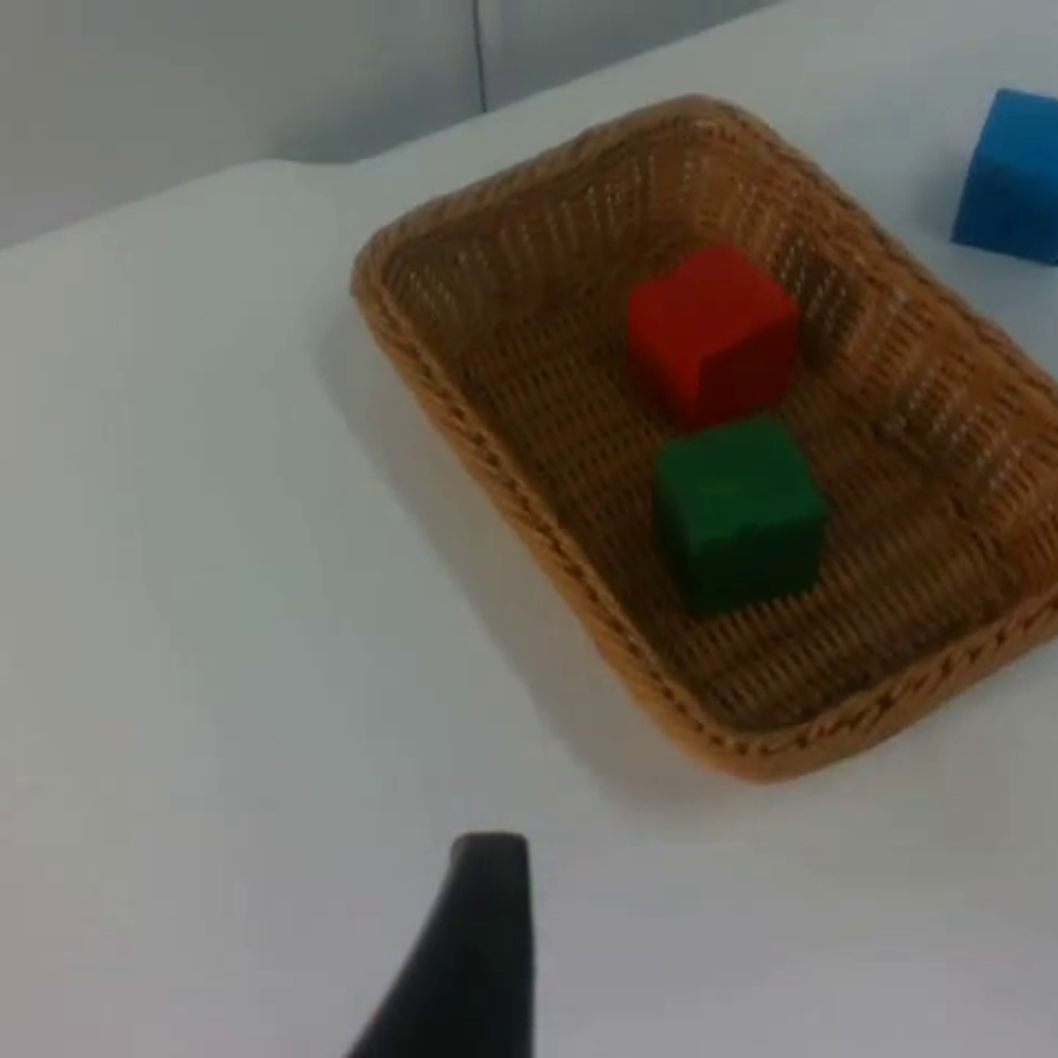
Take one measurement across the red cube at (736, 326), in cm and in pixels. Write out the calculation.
Real span ≈ 6.6 cm
Edges: (644, 380), (787, 297)
Span in the image = sqrt((787 - 644)^2 + (380 - 297)^2) = 165 px
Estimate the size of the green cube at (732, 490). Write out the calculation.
Real span ≈ 6.8 cm
Edges: (714, 428), (763, 599)
Span in the image = sqrt((763 - 714)^2 + (599 - 428)^2) = 178 px
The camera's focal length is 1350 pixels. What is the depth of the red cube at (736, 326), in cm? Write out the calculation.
Depth = focal length * real span / span in the image = 1350 * 6.6 / 165 = 54.0 cm
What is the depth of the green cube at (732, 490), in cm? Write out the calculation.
Depth = focal length * real span / span in the image = 1350 * 6.8 / 178 = 51.6 cm
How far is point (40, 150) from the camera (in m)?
0.646
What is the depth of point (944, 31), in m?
0.705
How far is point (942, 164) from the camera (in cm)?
65.3
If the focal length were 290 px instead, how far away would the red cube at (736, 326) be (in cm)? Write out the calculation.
Depth = focal length * real span / span in the image = 290 * 6.6 / 165 = 11.6 cm
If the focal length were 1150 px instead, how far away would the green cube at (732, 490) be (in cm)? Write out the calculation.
Depth = focal length * real span / span in the image = 1150 * 6.8 / 178 = 43.9 cm
